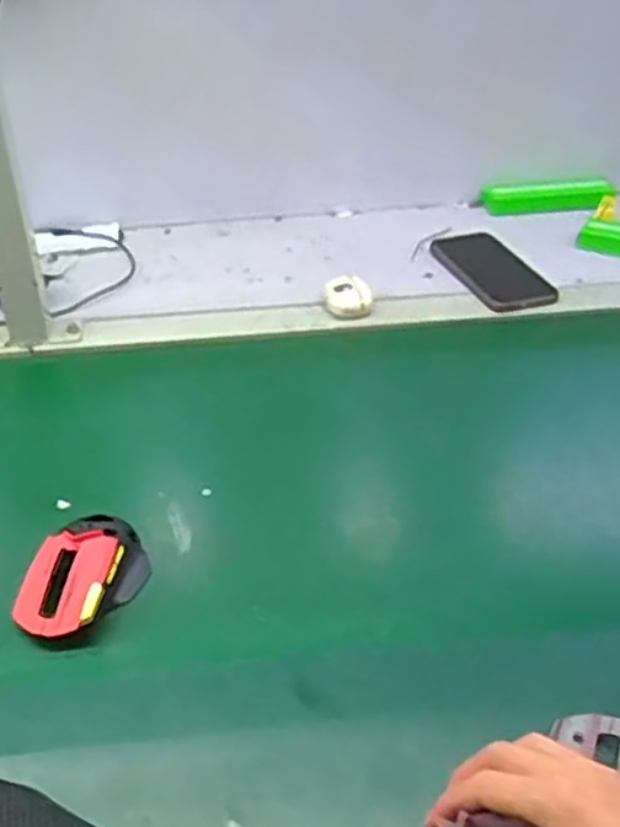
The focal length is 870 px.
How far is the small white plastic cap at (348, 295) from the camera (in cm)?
88.2
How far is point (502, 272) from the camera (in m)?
0.925
